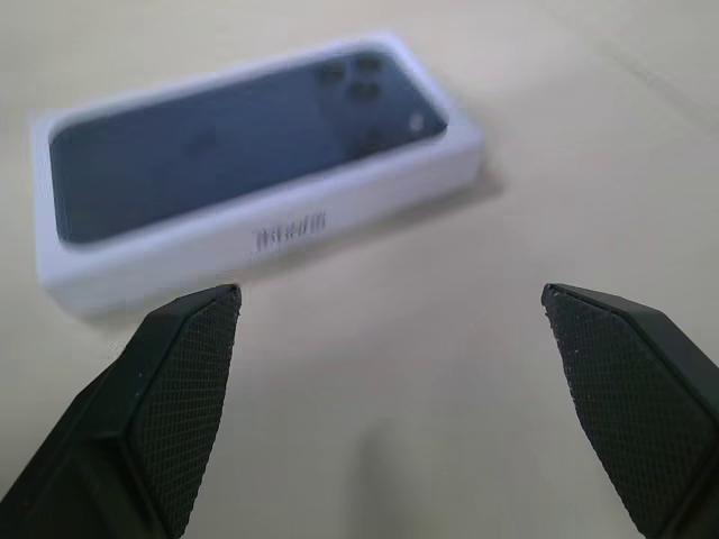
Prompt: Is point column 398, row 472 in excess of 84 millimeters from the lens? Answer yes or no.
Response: Yes

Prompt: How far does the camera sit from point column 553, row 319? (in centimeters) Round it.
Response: Approximately 10 centimeters

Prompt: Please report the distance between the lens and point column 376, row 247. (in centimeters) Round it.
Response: Approximately 18 centimeters

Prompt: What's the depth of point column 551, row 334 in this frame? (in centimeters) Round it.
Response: Approximately 13 centimeters

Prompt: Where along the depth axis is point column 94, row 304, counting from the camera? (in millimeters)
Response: Approximately 162 millimeters

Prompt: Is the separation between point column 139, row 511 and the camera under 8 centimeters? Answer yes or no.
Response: Yes

